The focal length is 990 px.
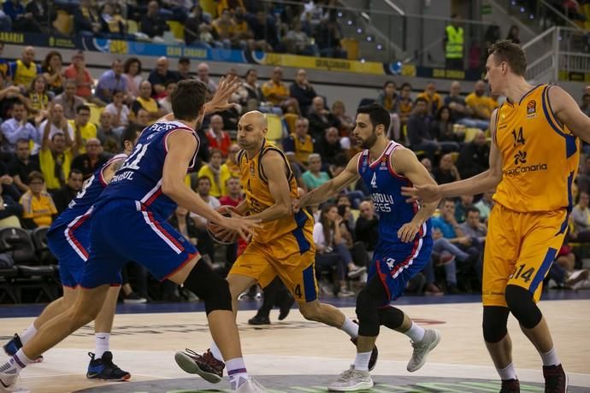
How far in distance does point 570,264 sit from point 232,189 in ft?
23.7

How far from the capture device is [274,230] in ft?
25.8

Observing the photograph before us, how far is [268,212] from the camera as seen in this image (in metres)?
7.61

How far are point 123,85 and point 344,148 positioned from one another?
431cm

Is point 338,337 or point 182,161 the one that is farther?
point 338,337

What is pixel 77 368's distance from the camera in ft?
24.7

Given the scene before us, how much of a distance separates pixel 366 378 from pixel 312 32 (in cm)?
1611

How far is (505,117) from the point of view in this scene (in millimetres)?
5984

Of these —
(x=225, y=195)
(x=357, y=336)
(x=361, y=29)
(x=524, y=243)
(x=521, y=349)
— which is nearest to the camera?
(x=524, y=243)

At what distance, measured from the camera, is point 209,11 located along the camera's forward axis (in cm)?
2145

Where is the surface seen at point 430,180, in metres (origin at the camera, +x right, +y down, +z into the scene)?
(0.98, -0.11, 7.21)

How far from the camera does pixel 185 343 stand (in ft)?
30.1

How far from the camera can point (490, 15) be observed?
84.6 ft

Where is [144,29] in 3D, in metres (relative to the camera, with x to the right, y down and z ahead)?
(-3.00, -3.33, 19.75)

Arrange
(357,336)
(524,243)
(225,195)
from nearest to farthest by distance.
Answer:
(524,243) → (357,336) → (225,195)

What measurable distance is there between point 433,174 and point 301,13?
5.19 m

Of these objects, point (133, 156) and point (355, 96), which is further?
point (355, 96)

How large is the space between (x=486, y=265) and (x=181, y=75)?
12.6 m

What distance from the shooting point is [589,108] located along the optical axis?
23.0m

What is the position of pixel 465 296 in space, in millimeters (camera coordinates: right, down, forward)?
(2773, 1633, 16141)

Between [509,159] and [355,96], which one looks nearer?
[509,159]

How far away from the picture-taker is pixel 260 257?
25.8 feet

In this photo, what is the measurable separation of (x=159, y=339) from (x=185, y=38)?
11782mm
